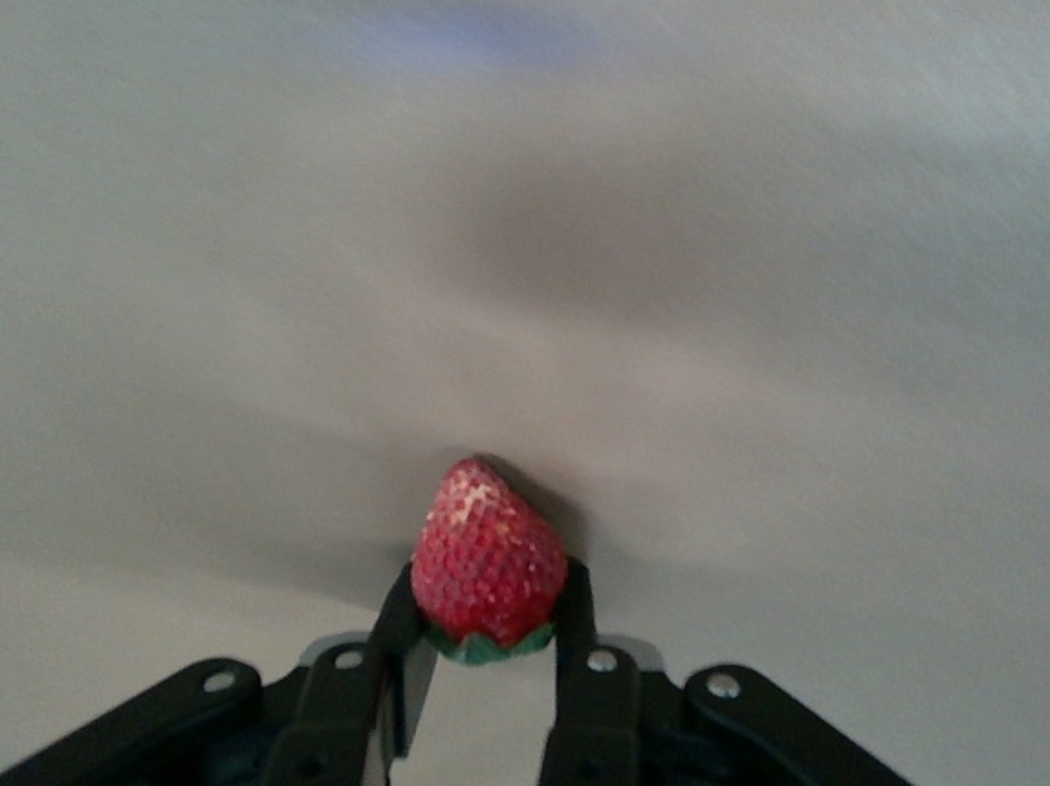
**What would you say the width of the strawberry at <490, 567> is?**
29 millimeters

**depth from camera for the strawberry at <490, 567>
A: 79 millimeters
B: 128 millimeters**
B: 128 millimeters

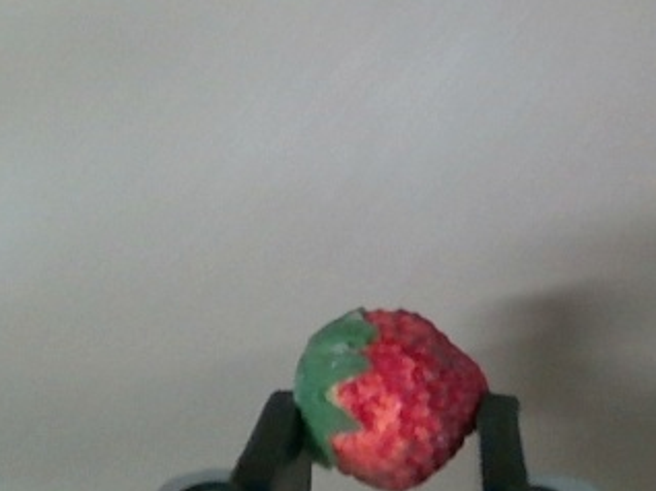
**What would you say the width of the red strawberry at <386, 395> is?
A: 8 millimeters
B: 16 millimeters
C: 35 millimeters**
C: 35 millimeters

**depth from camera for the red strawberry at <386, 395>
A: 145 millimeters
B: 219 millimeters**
A: 145 millimeters

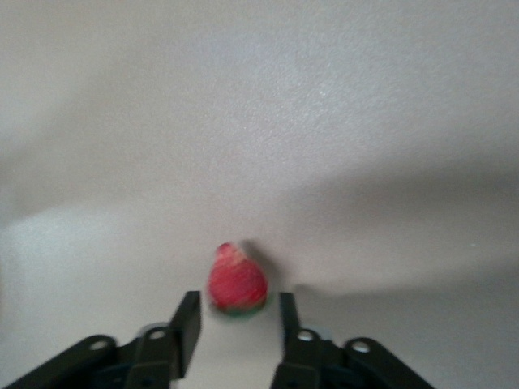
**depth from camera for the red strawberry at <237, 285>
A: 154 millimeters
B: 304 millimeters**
A: 154 millimeters

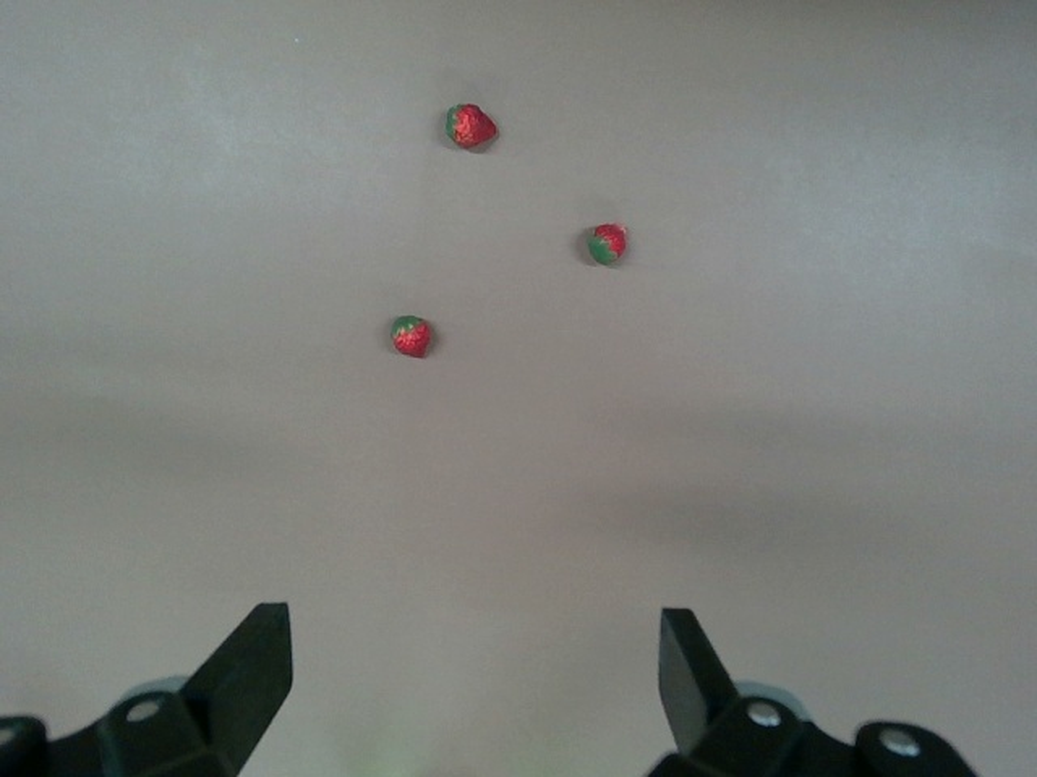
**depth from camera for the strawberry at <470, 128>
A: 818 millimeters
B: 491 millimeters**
B: 491 millimeters

